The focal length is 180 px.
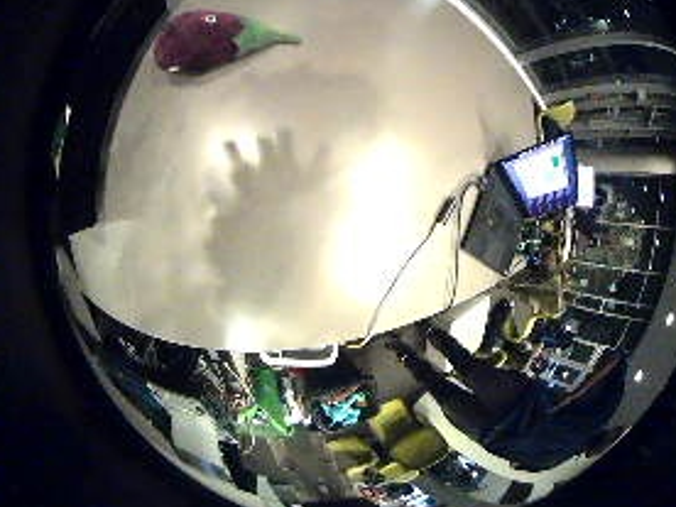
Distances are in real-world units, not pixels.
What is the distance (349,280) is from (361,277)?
0.071 feet

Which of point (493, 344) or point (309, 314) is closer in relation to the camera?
point (309, 314)

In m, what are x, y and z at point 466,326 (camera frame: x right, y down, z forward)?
(0.879, 0.598, 1.125)

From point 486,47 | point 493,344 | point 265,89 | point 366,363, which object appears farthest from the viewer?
point 493,344

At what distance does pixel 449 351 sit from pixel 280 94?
4.093 feet

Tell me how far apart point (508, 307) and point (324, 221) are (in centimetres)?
276.0

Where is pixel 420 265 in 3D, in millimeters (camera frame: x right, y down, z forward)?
(160, 30, 347)

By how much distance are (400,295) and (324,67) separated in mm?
419

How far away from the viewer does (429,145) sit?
0.900 feet

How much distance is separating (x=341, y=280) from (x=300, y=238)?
9.4 centimetres

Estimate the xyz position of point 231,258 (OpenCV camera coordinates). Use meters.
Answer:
(-0.144, 0.013, 0.242)

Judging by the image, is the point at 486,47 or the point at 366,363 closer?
the point at 486,47

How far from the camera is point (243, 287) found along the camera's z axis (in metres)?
0.26

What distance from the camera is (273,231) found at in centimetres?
24.7

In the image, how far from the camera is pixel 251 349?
291 millimetres

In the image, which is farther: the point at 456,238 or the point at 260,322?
the point at 456,238

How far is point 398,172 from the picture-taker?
0.896 feet

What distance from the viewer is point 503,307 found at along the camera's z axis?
180.9 centimetres

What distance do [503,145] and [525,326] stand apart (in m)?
3.14

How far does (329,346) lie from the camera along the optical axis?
1.01 metres

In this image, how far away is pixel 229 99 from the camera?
0.17 m

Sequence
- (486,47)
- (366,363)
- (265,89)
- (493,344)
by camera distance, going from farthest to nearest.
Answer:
(493,344), (366,363), (486,47), (265,89)

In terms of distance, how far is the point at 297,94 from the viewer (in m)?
0.19
